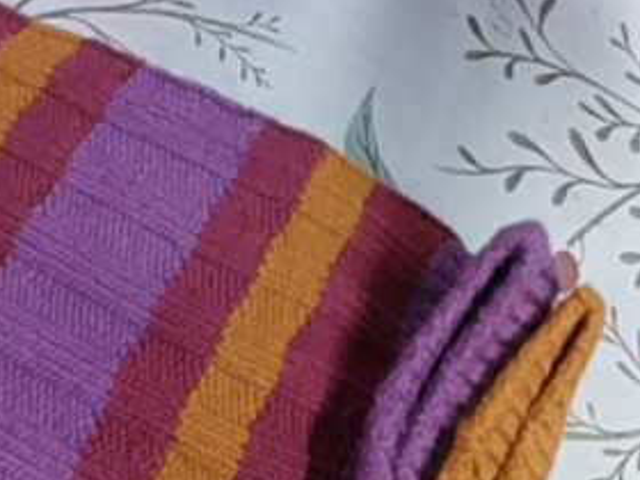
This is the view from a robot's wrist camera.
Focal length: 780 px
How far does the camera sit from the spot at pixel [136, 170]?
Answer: Around 4.3 inches.
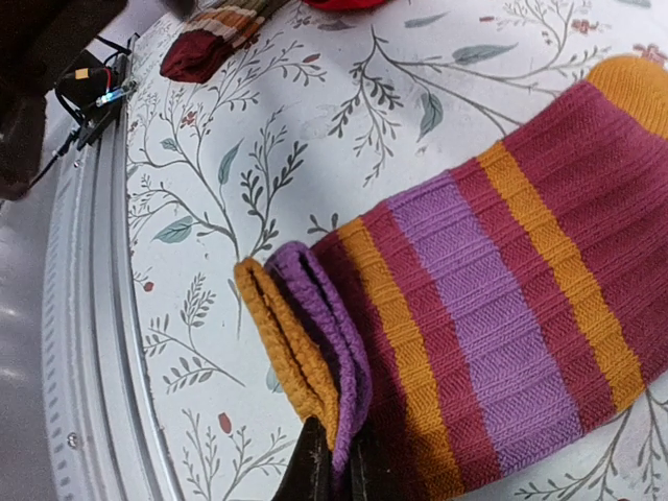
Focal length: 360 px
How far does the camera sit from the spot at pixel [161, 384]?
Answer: Around 5.5 inches.
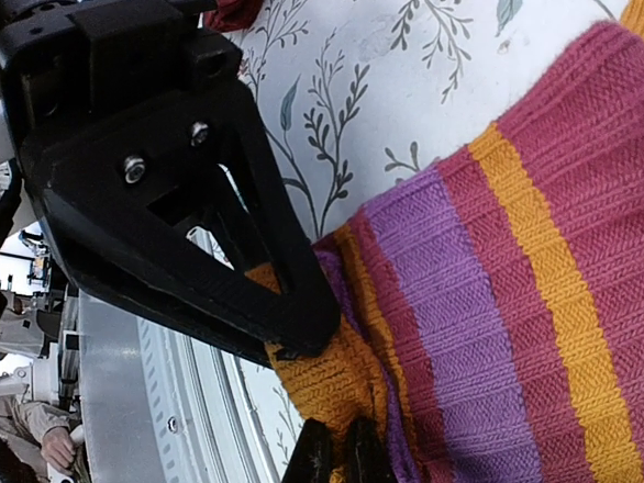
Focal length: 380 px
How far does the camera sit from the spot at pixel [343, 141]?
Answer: Around 5.2 inches.
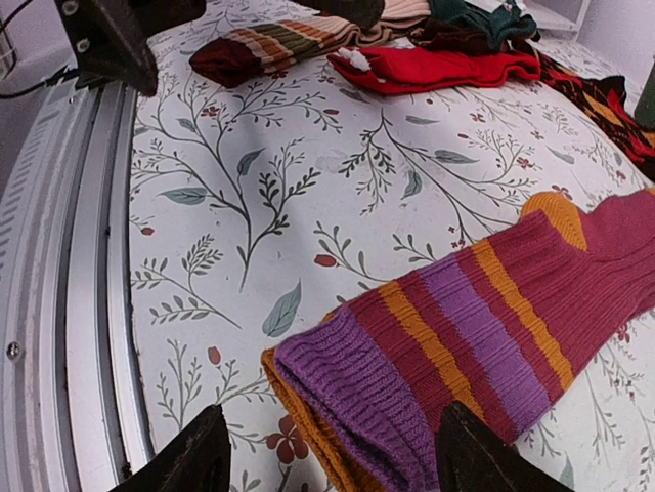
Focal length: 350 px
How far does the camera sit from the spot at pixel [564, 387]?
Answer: Around 4.8 inches.
